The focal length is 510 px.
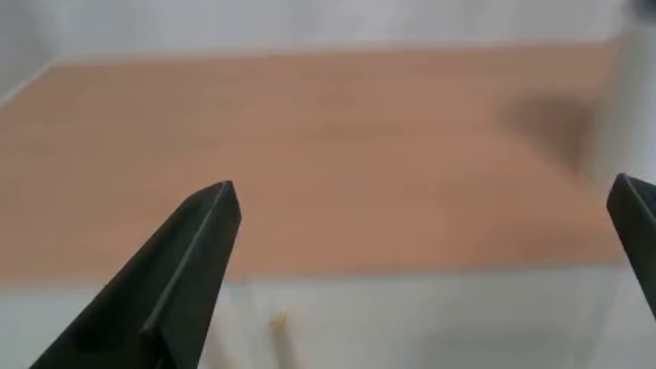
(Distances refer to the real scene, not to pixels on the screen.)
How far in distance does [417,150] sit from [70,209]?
0.412 meters

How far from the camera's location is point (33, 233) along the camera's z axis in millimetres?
569

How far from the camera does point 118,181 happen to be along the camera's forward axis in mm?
639

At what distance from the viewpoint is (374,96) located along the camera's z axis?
0.780m

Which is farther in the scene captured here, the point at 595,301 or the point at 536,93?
the point at 536,93

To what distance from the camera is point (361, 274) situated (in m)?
0.479

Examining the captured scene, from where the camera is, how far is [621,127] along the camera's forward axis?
1.565 ft

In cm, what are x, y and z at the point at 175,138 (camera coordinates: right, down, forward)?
(-20.4, -6.2, 71.6)

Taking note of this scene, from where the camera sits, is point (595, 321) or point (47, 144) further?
point (47, 144)

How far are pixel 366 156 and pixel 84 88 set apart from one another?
0.529 meters

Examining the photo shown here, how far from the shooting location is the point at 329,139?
26.75 inches

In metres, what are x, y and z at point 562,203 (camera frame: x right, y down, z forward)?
(0.259, 0.020, 0.524)

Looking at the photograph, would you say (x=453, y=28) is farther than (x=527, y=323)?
Yes

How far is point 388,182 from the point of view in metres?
0.586

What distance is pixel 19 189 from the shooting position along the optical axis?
0.644 meters

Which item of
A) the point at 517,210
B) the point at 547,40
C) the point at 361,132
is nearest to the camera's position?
the point at 517,210

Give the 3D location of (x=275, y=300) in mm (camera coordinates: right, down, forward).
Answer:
(-52, 120, 524)

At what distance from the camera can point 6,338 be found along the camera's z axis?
1.879 ft

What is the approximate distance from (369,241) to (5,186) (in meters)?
0.458

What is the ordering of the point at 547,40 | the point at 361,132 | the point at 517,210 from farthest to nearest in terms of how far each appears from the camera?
the point at 547,40
the point at 361,132
the point at 517,210

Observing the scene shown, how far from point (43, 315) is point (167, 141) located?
0.875ft

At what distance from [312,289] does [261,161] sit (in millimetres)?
203

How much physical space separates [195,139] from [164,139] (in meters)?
0.043
